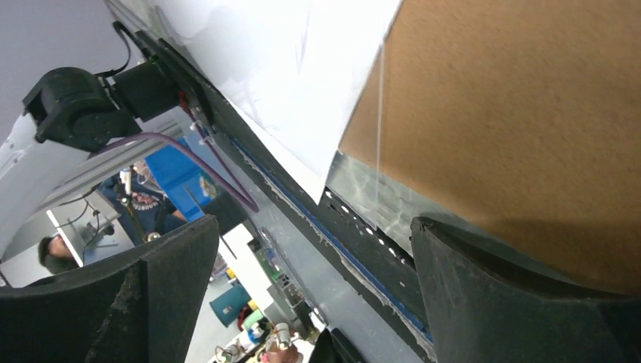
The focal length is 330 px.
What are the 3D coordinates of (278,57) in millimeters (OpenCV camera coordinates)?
(-24, -62, 166)

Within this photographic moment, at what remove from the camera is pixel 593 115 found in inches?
2.64

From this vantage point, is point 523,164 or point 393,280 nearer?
point 523,164

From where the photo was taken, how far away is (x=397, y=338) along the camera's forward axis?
0.920 feet

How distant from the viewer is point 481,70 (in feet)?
0.27

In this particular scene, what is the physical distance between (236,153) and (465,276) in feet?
1.08

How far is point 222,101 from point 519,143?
0.28 m

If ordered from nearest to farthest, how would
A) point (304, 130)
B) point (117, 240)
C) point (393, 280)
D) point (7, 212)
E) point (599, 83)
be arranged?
point (599, 83) → point (304, 130) → point (393, 280) → point (7, 212) → point (117, 240)

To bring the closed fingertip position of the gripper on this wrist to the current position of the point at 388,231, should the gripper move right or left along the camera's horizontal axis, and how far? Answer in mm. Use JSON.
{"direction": "right", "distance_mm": 40}

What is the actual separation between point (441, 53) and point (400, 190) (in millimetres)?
72

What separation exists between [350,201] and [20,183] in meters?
0.38

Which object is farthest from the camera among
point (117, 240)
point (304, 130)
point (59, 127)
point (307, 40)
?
point (117, 240)

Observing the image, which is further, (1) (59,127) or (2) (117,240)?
(2) (117,240)

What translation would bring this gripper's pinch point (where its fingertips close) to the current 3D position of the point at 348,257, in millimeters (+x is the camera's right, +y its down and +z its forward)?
(23, 42, 109)

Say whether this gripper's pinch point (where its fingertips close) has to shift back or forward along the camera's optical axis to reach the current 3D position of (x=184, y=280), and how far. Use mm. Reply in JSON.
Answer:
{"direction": "back", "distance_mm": 38}

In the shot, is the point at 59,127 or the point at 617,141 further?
the point at 59,127

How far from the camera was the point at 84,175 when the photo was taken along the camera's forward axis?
65.3cm

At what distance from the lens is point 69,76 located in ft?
1.16

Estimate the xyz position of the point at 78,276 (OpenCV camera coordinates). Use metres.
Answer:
(-0.060, 0.023, 0.078)

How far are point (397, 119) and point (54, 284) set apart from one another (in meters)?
0.11

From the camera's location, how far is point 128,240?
2.964 feet

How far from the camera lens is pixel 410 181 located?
5.19 inches

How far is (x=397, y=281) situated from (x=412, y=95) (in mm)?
142

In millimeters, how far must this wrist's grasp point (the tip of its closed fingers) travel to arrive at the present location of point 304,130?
65

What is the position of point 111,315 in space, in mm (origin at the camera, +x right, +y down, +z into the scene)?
(-49, 31, 74)

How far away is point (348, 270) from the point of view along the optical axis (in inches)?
10.95

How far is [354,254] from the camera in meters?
0.25
